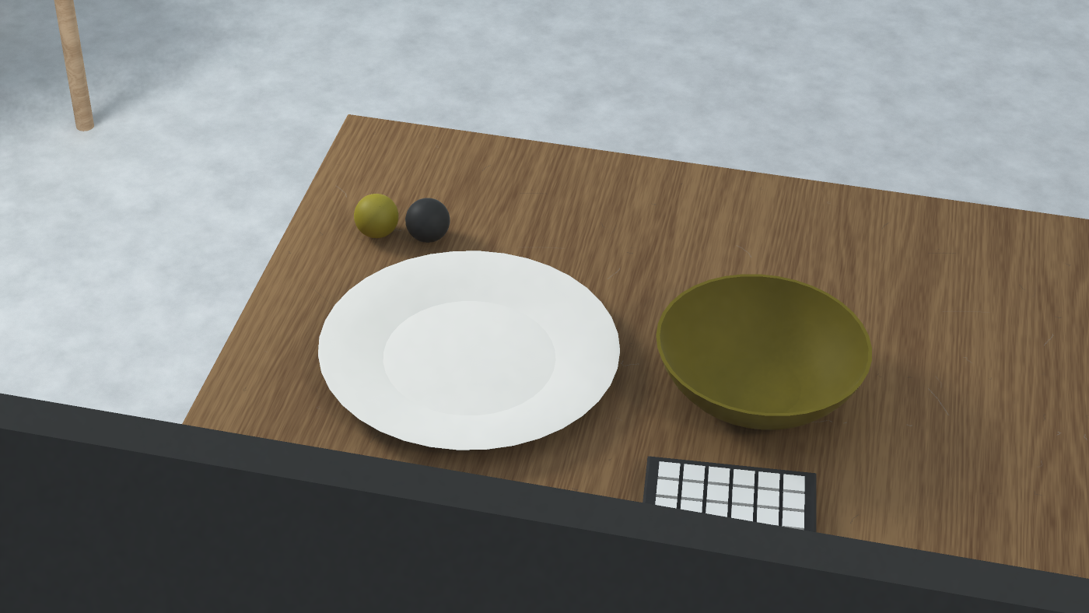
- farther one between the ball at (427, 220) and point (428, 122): point (428, 122)
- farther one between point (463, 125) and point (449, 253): point (463, 125)
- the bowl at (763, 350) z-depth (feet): 5
